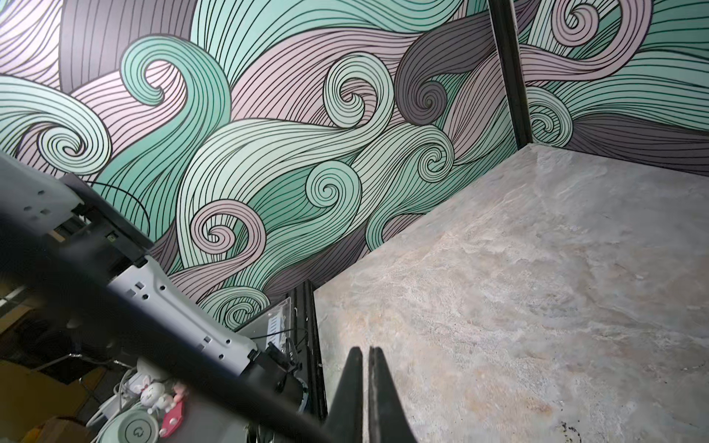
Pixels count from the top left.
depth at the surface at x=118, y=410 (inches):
22
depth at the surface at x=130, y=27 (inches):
17
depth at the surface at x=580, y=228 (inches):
17
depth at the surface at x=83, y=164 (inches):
19
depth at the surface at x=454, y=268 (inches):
20
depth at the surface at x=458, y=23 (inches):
23
